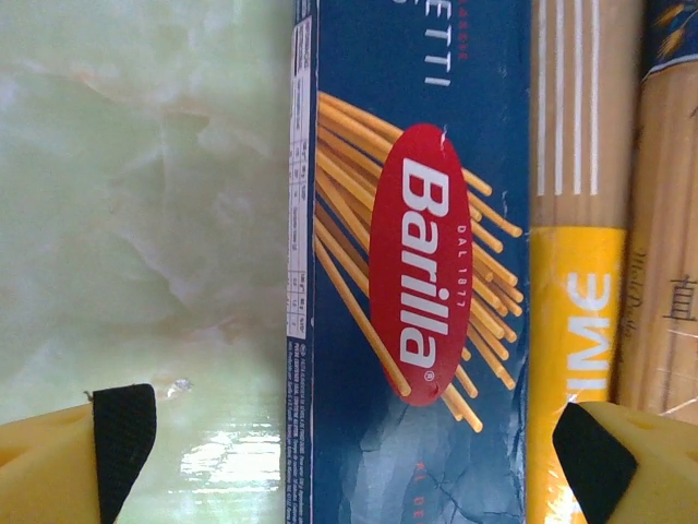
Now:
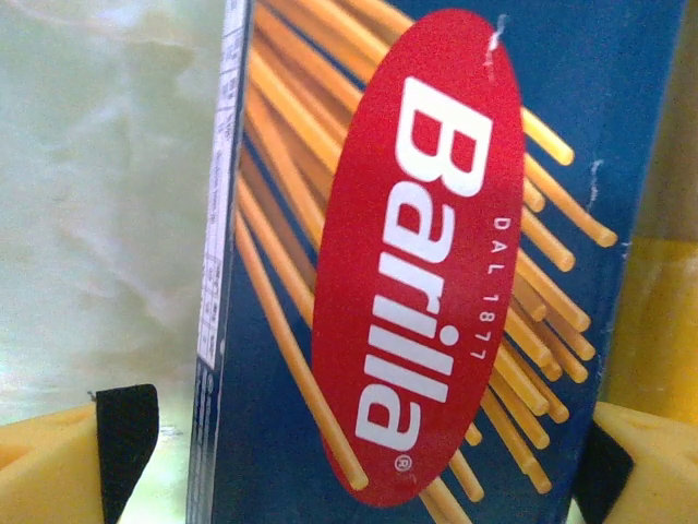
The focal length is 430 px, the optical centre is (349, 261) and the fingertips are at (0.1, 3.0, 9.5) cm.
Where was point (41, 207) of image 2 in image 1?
[99, 218]
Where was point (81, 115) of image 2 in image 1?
[132, 157]
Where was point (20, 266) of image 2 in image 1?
[78, 260]
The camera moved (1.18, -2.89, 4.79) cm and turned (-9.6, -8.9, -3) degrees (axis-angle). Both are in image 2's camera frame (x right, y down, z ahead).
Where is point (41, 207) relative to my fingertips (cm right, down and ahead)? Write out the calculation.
Same point in image 1: (99, 218)
Lens distortion: small
With the camera's turn undone = (99, 218) rotated by (9.6, 8.9, 3) degrees = (180, 138)
Parallax in x = 180 - 41 = 139 px
Pixels from centre = 180 - 349 = -169 px
Depth = (focal length * move right - pixels from centre * move ahead) / parallax = (430 * 1.18 - (-169) * 4.79) / 139 = (507.4 - (-809.51)) / 139 = 1316.91 / 139 = 9.5 cm
Right of the camera = (x - centre x) * depth / focal length = (41 - 349) * 9.5 / 430 = -6.8 cm
Down from the camera = (y - centre y) * depth / focal length = (207 - 261) * 9.5 / 430 = -1.2 cm
From the fingertips = (right, down, depth) - fingertips = (-6.8, -1.2, 9.5) - (0.1, 3.0, 9.5) = (-6.9, -4.2, 0.0) cm
If I closed now, would that point be between the fingertips? no
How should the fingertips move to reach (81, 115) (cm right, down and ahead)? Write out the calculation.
Same point in image 1: (132, 157)
Lens distortion: small
With the camera's turn undone = (132, 157) rotated by (9.6, 8.9, 3) degrees = (208, 76)
Parallax in x = 208 - 81 = 127 px
Pixels from centre = 208 - 349 = -141 px
Depth = (focal length * move right - pixels from centre * move ahead) / parallax = (430 * 1.18 - (-141) * 4.79) / 127 = (507.4 - (-675.39)) / 127 = 1182.79 / 127 = 9.3 cm
Right of the camera = (x - centre x) * depth / focal length = (81 - 349) * 9.3 / 430 = -5.8 cm
Down from the camera = (y - centre y) * depth / focal length = (115 - 261) * 9.3 / 430 = -3.2 cm
From the fingertips = (right, down, depth) - fingertips = (-5.8, -3.2, 9.3) - (0.1, 3.0, 9.5) = (-5.9, -6.2, -0.2) cm
If I closed now, would that point be between the fingertips? no
